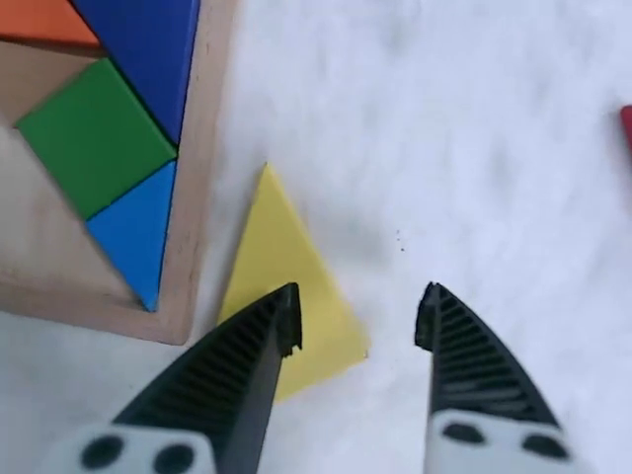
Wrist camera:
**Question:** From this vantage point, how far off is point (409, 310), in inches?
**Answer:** approximately 5.6 in

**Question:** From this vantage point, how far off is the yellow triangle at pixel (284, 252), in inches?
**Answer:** approximately 5.4 in

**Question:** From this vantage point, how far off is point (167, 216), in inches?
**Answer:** approximately 5.3 in

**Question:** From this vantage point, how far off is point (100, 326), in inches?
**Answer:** approximately 5.5 in

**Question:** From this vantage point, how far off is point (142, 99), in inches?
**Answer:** approximately 5.1 in

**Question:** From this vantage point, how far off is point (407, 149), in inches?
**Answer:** approximately 5.4 in

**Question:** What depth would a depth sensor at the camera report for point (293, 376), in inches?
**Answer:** approximately 5.6 in

